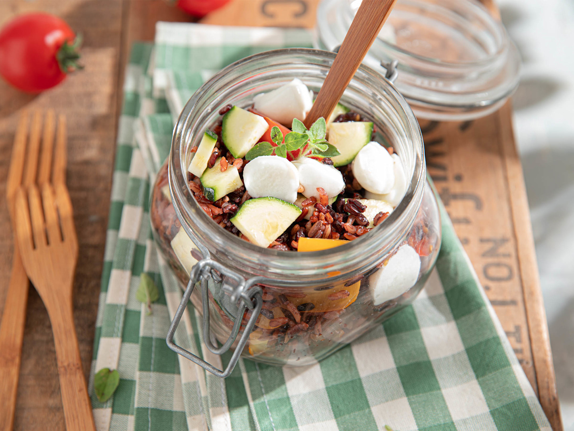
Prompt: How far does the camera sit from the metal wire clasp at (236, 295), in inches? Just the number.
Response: 8.5

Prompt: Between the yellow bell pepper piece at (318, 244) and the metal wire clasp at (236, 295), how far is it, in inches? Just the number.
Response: 1.5

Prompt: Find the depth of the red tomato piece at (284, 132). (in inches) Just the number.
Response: 10.3

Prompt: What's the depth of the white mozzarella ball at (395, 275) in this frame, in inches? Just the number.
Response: 9.9

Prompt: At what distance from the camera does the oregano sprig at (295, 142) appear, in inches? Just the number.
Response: 9.6

